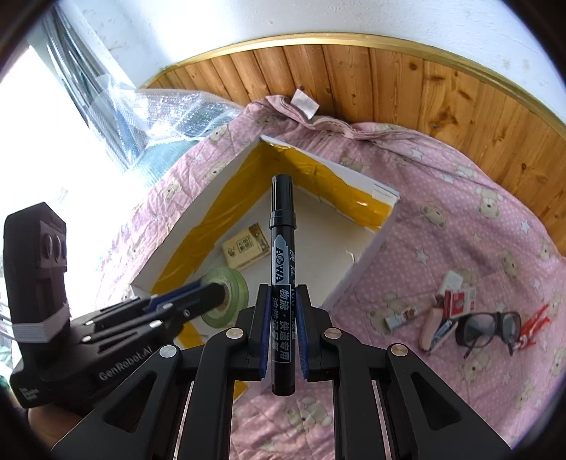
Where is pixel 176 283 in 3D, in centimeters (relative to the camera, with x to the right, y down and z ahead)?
(-17.8, 8.5, 33.7)

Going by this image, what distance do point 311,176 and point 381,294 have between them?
20.0 cm

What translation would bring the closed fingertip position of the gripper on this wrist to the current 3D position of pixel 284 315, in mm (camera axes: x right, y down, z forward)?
(1, 6, -19)

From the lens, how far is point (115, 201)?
0.657 m

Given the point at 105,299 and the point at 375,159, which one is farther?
the point at 105,299

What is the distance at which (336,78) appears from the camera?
32.9 centimetres

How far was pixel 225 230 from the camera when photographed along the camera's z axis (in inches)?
14.49

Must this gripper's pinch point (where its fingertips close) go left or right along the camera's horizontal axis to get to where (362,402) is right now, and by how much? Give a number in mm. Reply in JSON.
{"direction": "right", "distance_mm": 22}

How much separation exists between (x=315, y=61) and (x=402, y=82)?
0.171 metres

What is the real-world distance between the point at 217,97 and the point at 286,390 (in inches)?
28.59

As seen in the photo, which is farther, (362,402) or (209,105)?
(209,105)

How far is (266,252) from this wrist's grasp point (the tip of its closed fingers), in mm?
216

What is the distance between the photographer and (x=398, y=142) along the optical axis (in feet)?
1.116

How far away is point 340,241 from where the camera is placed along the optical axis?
330mm

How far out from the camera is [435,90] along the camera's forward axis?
217 millimetres

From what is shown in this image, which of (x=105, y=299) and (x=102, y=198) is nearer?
(x=105, y=299)

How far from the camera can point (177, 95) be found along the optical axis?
0.581 metres

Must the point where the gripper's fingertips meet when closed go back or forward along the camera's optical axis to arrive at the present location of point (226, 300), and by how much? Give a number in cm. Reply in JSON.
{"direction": "forward", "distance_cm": 2.6}

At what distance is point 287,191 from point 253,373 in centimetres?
10.0

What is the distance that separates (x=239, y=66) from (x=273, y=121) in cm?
19.0

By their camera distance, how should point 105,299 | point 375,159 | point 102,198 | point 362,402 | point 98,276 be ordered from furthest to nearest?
point 102,198, point 98,276, point 105,299, point 375,159, point 362,402

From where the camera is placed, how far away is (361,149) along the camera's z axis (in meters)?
0.378

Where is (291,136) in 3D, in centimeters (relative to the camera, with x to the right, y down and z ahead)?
(2.6, -22.1, 45.9)

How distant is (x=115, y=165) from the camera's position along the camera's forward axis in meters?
0.784

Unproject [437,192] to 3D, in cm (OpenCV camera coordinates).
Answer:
(26.9, -7.1, 29.7)

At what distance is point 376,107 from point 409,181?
0.500ft

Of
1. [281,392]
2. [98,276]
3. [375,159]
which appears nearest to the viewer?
[281,392]
